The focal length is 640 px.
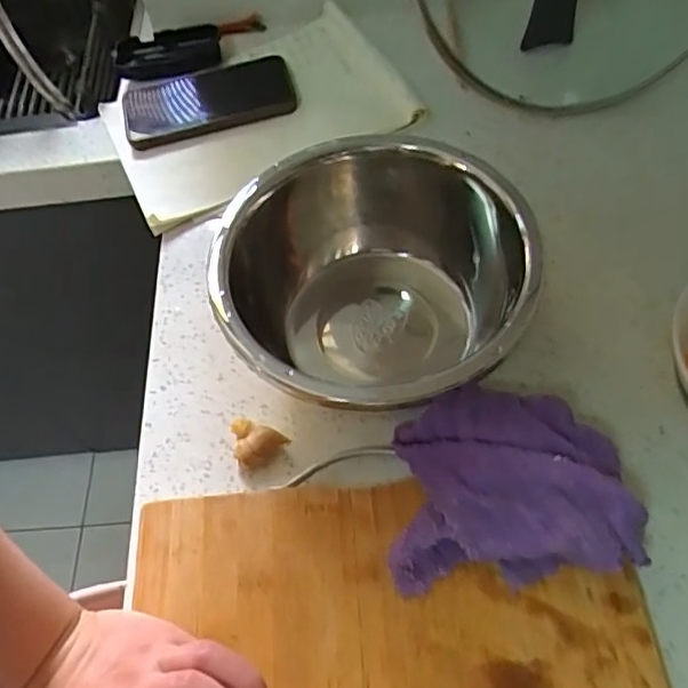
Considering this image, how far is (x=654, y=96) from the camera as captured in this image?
0.61m

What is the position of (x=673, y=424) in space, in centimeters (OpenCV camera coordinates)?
(23.5, 5.7, 45.2)

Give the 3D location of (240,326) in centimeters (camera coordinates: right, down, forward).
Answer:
(-6.5, -1.1, 39.6)

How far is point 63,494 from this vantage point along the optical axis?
49.96 inches

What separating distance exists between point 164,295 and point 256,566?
0.813 ft

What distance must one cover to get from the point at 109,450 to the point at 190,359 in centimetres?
91.4

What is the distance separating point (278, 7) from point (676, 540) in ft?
2.19

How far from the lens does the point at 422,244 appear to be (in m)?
0.53

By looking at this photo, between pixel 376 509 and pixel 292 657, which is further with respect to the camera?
pixel 376 509

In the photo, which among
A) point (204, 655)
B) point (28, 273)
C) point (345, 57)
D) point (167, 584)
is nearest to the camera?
point (204, 655)

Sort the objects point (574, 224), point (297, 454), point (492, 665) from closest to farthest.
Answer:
point (492, 665) → point (297, 454) → point (574, 224)

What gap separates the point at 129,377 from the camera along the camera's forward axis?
3.343 ft

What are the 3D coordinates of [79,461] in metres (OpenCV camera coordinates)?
(-0.540, 0.239, 1.297)

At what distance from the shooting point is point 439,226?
513 mm

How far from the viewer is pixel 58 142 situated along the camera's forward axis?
649 mm

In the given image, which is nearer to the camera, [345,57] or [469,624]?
[469,624]

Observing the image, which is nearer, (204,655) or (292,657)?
(204,655)

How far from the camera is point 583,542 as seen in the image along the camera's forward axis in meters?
0.36

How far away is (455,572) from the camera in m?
0.38

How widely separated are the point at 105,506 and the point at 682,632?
3.715 feet

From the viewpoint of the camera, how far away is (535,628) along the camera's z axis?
367 mm

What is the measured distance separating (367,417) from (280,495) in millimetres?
86
